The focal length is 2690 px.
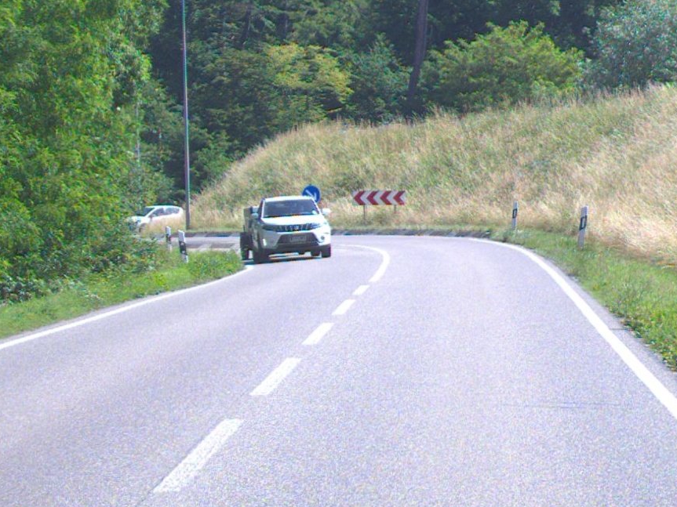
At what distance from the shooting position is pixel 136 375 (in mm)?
20412

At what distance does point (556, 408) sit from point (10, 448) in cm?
408

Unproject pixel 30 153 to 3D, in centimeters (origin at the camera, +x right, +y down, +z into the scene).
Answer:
(-468, -152, 4117)

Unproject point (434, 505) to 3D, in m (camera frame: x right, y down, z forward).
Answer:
(0.44, 1.15, 12.39)

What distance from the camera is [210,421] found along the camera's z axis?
1659 centimetres

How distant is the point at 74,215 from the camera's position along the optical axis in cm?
4498

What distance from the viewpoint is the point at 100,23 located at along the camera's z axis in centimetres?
4547

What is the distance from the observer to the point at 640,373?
20.6 metres

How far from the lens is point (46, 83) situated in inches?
1744

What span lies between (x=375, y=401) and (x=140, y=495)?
5.44 meters

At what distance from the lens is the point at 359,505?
40.9 feet

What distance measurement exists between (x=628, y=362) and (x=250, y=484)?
916 cm

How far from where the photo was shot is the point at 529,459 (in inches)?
569

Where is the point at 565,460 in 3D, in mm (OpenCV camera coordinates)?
(1216, 1099, 14340)

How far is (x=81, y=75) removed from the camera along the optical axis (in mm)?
45583
